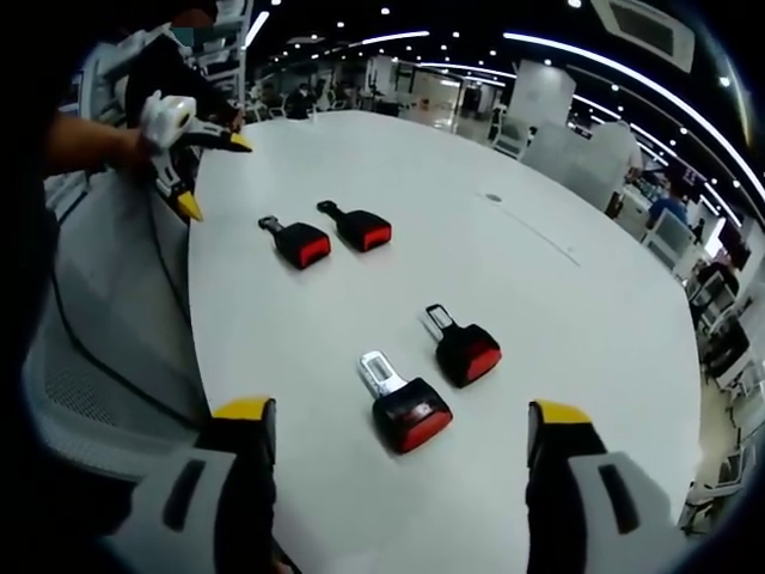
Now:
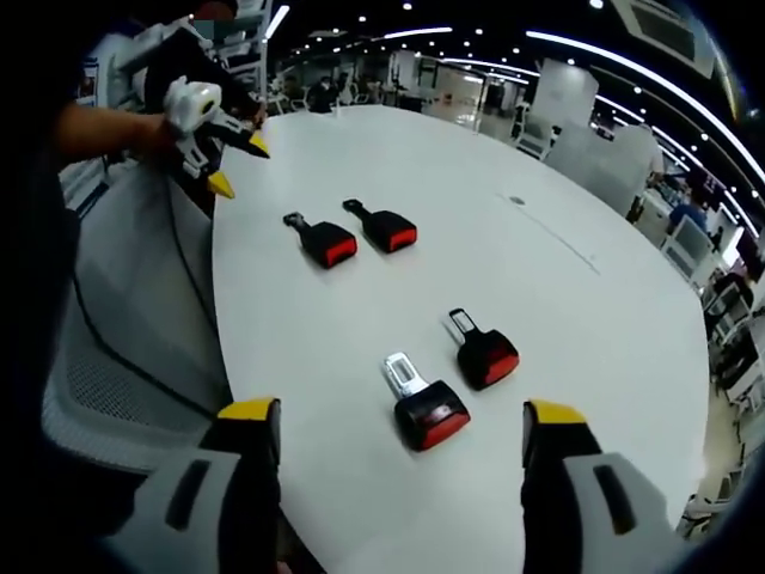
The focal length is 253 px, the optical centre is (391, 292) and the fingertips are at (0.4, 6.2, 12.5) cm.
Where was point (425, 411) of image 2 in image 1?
[404, 410]
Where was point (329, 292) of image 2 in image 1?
[303, 292]
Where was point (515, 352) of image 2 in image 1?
[497, 346]
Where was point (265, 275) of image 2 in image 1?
[240, 277]
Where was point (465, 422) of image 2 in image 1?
[448, 421]
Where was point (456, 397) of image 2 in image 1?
[436, 395]
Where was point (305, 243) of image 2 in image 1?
[279, 245]
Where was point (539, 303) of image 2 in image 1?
[519, 297]
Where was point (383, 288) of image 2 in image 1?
[357, 287]
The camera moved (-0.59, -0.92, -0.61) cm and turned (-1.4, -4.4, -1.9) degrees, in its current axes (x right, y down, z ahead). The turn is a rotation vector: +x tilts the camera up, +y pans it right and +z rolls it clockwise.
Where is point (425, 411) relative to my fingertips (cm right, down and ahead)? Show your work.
Same point in image 1: (404, 410)
Lens distortion: small
Corrected for the turn = (404, 410) rotated by (1.4, 4.4, 1.9) degrees = (420, 404)
Disparity in y = 404 − 411 = -7 px, too small to triangulate
Estimated depth ≈ 17.4 cm
Right of the camera ≈ 2.6 cm
Down from the camera ≈ 9.0 cm
From the fingertips = (right, down, depth) − fingertips = (2.6, 9.0, 17.4) − (0.4, 6.2, 12.5) = (2.2, 2.8, 4.9) cm
Between the fingers? no
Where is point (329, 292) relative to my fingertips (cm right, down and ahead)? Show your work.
Same point in image 1: (303, 292)
Lens distortion: small
Corrected for the turn = (303, 292) rotated by (1.4, 4.4, 1.9) degrees = (324, 283)
Disparity in y = 283 − 292 = -9 px, too small to triangulate
Estimated depth ≈ 28.1 cm
Right of the camera = (x − centre x) × depth / focal length = (329 − 391) × 28.1 / 253 = -6.9 cm
Down from the camera = (y − centre y) × depth / focal length = (292 − 292) × 28.1 / 253 = 0.0 cm
From the fingertips = (right, down, depth) − fingertips = (-6.9, 0.0, 28.1) − (0.4, 6.2, 12.5) = (-7.3, -6.2, 15.6) cm
Between the fingers? no
